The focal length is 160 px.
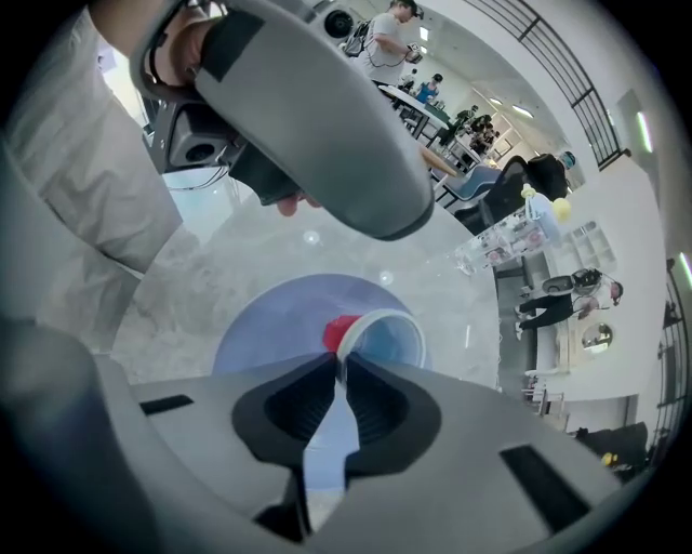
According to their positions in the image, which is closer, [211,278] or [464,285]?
[211,278]

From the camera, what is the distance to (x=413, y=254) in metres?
0.284

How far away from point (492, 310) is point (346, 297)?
0.395 meters

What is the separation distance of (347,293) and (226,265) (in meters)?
0.157

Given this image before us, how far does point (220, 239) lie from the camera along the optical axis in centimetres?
18.6

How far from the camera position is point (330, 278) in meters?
0.180

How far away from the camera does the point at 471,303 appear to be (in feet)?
0.973

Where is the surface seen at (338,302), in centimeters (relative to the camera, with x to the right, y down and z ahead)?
(-0.6, 3.7, 19.5)

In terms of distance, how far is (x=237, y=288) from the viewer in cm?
17.5

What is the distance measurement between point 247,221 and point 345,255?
0.500 ft

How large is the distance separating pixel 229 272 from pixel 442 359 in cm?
34.5

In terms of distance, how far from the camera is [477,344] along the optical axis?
0.871 feet

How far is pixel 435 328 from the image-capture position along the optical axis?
24.5 cm

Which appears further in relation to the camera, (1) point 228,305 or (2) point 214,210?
(2) point 214,210

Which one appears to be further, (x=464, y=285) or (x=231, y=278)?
(x=464, y=285)

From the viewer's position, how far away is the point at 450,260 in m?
0.316

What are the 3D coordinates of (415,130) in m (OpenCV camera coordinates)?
(0.702, -1.388, 1.218)
